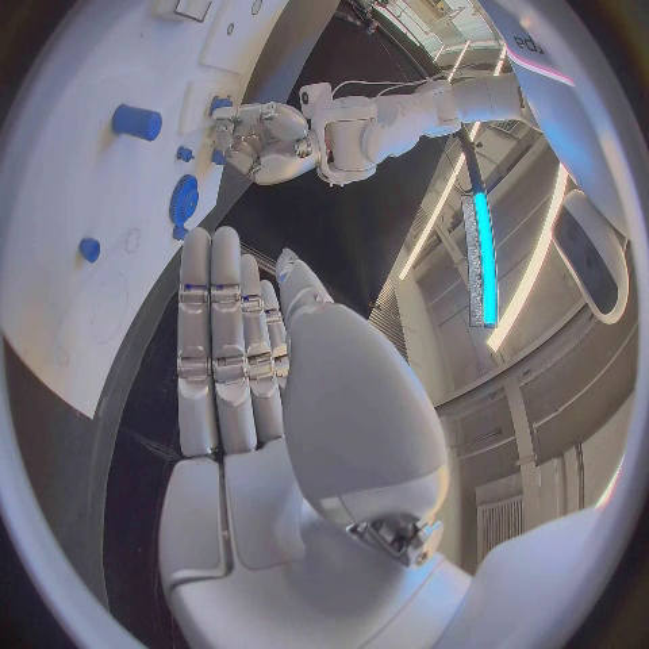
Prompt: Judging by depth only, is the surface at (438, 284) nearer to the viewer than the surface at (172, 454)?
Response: No

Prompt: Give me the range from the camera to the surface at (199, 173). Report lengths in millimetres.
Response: From where the picture was taken, the surface at (199, 173) is about 220 mm away.

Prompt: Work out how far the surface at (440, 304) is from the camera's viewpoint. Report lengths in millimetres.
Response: The surface at (440, 304) sits 2557 mm from the camera.

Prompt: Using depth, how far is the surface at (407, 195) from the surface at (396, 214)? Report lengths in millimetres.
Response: distance from the surface at (407, 195) to the surface at (396, 214) is roughly 146 mm

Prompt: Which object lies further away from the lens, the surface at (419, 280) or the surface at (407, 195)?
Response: Of the surface at (419, 280) and the surface at (407, 195), the more distant from the viewpoint is the surface at (419, 280).

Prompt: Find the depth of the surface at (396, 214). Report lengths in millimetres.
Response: Seen from the camera, the surface at (396, 214) lies at a depth of 1178 mm.

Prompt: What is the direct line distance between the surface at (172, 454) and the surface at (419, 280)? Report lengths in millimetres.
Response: The distance separating the surface at (172, 454) and the surface at (419, 280) is roughly 3550 mm.

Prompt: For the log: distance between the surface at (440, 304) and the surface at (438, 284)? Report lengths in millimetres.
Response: Between the surface at (440, 304) and the surface at (438, 284), the distance is 277 mm.

